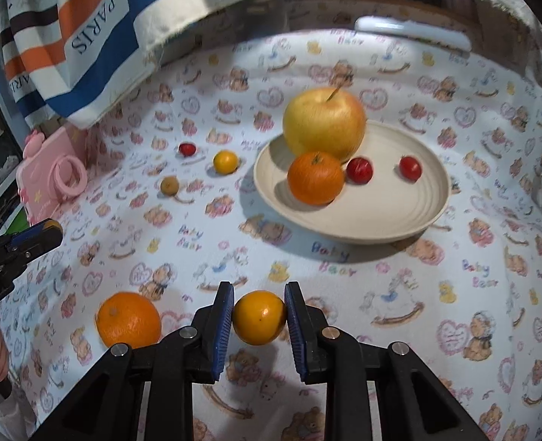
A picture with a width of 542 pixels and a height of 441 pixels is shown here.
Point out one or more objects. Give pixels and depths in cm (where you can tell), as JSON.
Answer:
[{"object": "small yellow-orange fruit", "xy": [259, 316], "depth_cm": 10.2}, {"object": "white bar", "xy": [412, 32]}, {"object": "cream plate", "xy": [407, 215], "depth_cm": 17.8}, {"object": "small brown fruit", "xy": [169, 184], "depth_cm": 25.4}, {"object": "yellow apple", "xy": [324, 122], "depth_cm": 19.2}, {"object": "small yellow fruit", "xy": [226, 161], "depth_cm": 25.9}]

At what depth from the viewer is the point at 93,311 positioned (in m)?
0.17

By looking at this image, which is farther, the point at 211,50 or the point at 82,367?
the point at 211,50

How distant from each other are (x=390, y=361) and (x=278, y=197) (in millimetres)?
172

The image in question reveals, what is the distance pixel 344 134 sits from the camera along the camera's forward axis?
0.20 meters

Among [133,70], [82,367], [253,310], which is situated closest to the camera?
[253,310]

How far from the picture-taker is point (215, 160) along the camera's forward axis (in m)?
0.26

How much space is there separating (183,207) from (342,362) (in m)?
0.23

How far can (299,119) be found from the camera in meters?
0.20

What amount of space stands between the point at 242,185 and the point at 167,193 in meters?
0.09

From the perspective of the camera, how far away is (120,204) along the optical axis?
284mm

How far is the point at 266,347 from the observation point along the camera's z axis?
0.13 metres

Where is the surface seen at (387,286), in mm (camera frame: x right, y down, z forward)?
(83, 46, 145)

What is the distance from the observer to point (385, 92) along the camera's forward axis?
224 mm

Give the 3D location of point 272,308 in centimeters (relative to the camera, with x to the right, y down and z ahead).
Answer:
(0.1, 4.2, 10.5)

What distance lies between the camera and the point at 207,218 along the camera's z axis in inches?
8.92

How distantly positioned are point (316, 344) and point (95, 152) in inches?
24.17

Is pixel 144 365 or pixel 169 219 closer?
pixel 144 365
